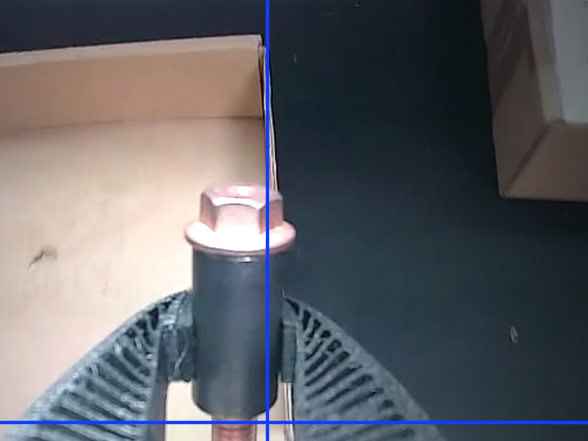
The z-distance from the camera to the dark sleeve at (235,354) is twelve centimetres.
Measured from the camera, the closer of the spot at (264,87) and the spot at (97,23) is the spot at (264,87).
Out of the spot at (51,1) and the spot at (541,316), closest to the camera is the spot at (541,316).
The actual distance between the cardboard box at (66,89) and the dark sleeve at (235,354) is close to eighteen centimetres.
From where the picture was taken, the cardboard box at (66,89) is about twenty-five centimetres away.
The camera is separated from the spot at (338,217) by twenty-five centimetres.
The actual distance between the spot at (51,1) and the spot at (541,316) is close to twenty-eight centimetres.
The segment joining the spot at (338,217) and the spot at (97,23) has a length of seventeen centimetres.
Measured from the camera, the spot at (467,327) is twenty-two centimetres away.
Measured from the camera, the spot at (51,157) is twenty-six centimetres away.
